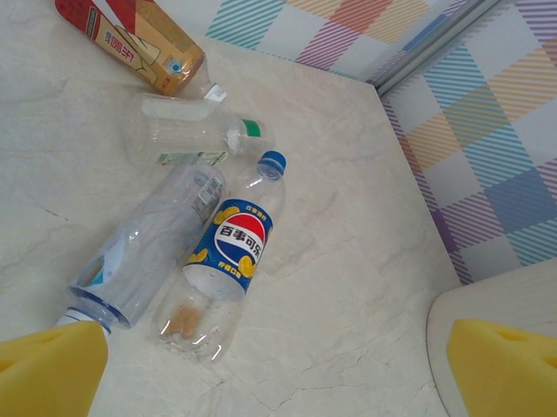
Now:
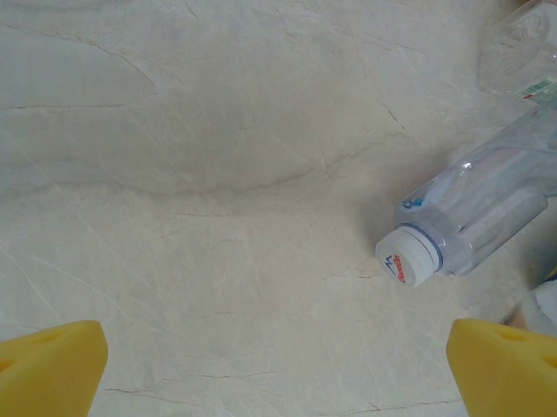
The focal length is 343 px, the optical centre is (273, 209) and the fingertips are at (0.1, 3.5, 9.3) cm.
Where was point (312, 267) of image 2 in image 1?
out of view
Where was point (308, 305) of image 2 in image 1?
out of view
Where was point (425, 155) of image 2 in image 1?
[96, 234]
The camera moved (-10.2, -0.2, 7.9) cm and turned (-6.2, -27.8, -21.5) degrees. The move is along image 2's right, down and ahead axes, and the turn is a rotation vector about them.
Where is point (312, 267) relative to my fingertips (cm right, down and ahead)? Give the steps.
Same point in image 1: out of view, so can't triangulate
Depth ≈ 21.0 cm
Right of the camera = (x - centre x) · depth / focal length = (312 - 273) · 21.0 / 343 = 2.4 cm
Down from the camera = (y - centre y) · depth / focal length = (267 - 209) · 21.0 / 343 = 3.6 cm
Offset = (right, down, depth) - fingertips = (2.4, 3.6, 21.0) - (0.1, 3.5, 9.3) = (2.3, 0.1, 11.7) cm
Is that point where the fingertips would close? no
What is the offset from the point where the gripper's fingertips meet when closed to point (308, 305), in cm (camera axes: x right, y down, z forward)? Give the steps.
Same point in image 1: out of view, so can't triangulate
Depth ≈ 20.6 cm
Right of the camera = (x - centre x) · depth / focal length = (308 - 273) · 20.6 / 343 = 2.1 cm
Down from the camera = (y - centre y) · depth / focal length = (305 - 209) · 20.6 / 343 = 5.8 cm
Offset = (right, down, depth) - fingertips = (2.1, 5.8, 20.6) - (0.1, 3.5, 9.3) = (2.0, 2.3, 11.3) cm
Is that point where the fingertips would close? no
